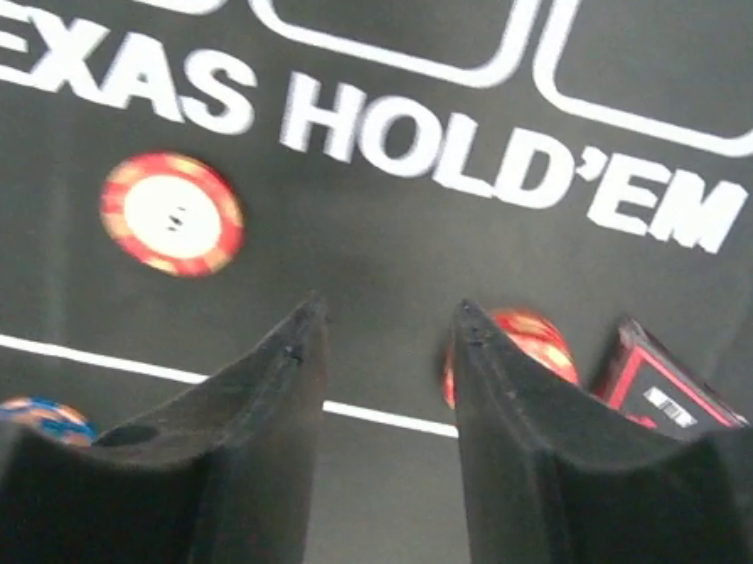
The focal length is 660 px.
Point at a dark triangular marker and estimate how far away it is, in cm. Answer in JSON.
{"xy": [664, 381], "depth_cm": 22.3}
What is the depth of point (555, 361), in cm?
20.6
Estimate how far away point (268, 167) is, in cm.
19.6
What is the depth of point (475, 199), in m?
0.200
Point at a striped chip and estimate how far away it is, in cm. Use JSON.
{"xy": [172, 214], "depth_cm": 20.0}
